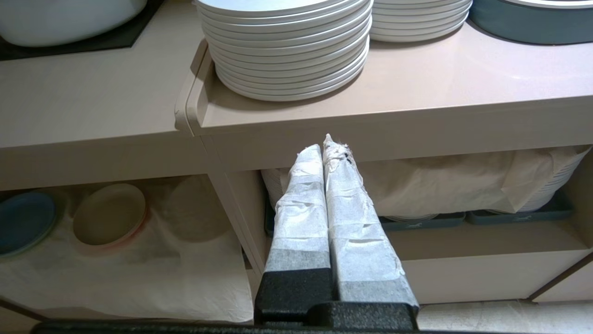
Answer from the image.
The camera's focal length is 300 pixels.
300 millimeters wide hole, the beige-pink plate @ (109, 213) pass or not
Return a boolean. true
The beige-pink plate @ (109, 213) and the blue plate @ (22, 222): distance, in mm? 254 millimeters
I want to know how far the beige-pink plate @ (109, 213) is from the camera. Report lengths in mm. 832 millimeters
